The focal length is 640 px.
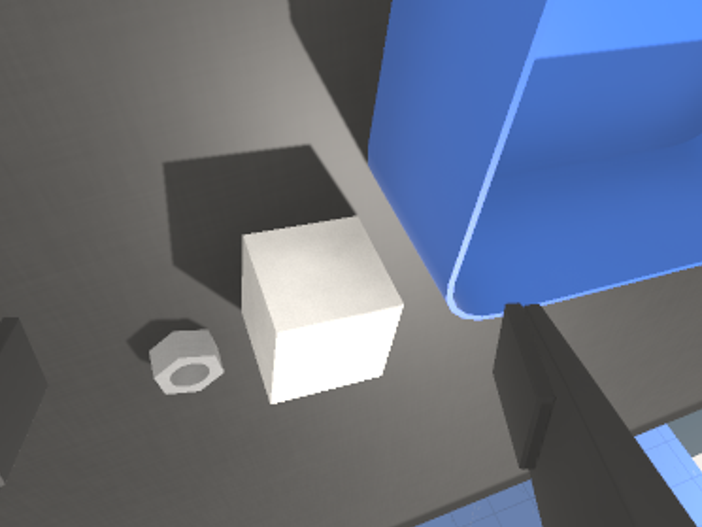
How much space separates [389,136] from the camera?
20.5 cm

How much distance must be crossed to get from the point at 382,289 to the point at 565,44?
0.347 ft

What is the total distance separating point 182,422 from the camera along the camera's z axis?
320 mm

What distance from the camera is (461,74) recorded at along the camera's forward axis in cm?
15.7

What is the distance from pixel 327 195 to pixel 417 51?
0.243 ft

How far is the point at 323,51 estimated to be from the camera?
7.43 inches

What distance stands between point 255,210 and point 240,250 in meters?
0.020

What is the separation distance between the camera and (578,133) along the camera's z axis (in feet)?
0.841

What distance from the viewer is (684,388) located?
0.595 m

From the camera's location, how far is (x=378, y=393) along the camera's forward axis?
0.375 meters

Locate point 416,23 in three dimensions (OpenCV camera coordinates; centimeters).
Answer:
(1.8, -6.6, 17.3)

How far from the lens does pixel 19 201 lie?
0.190 meters

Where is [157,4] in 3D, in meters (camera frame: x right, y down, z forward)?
(-0.050, -0.066, 0.161)

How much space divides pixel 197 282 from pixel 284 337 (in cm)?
5.4
